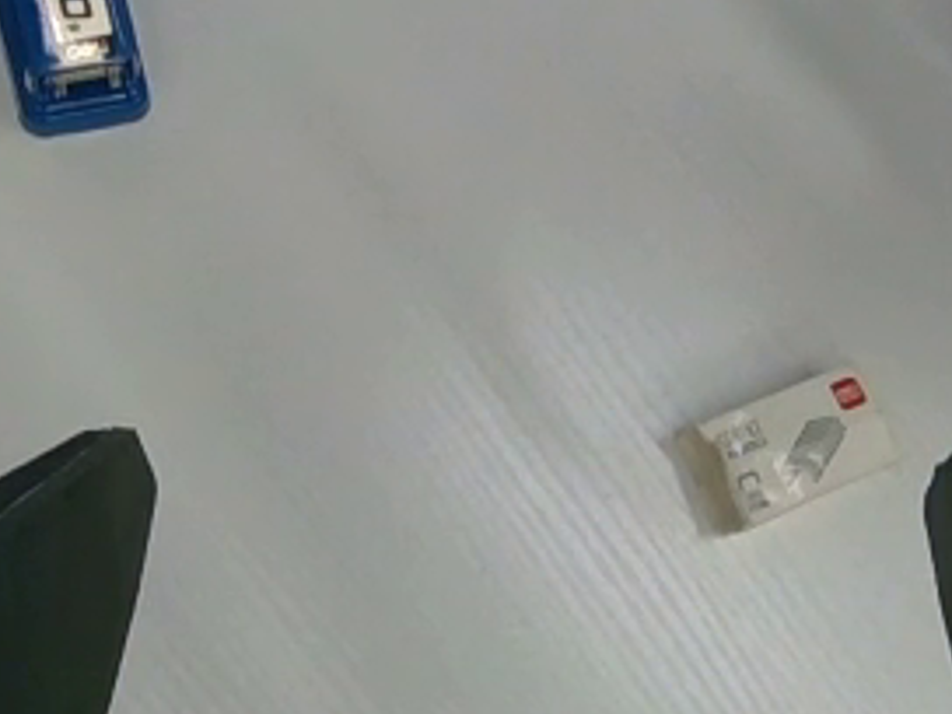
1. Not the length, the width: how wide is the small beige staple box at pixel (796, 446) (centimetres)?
3.0
